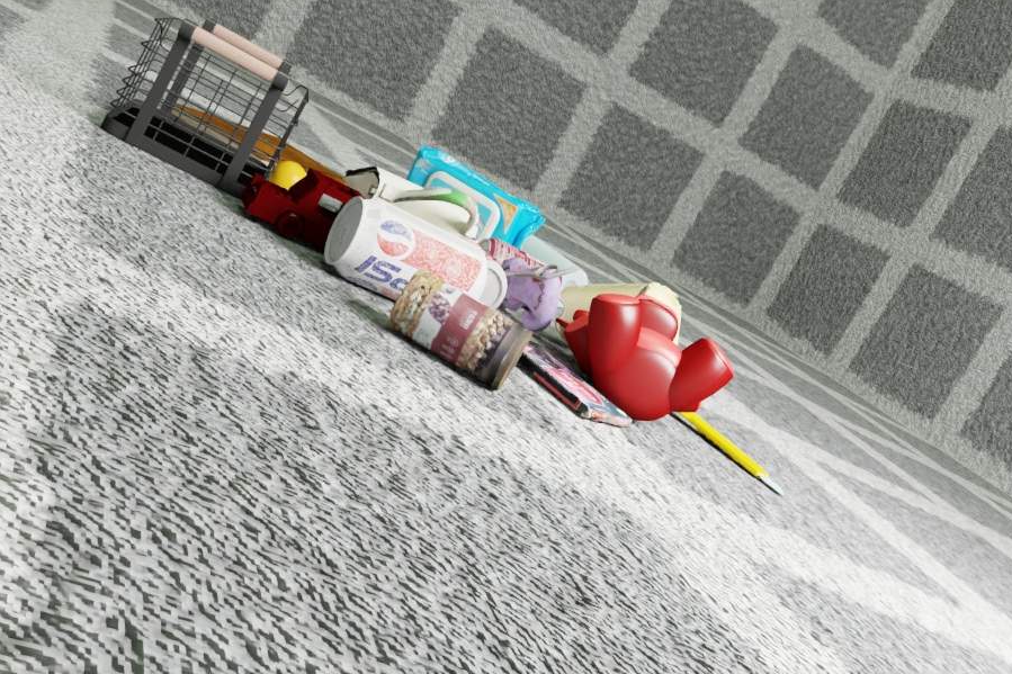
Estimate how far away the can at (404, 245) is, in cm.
94.6
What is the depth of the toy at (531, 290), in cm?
119.0
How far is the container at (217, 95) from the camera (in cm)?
107.7
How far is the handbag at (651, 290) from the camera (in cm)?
118.8
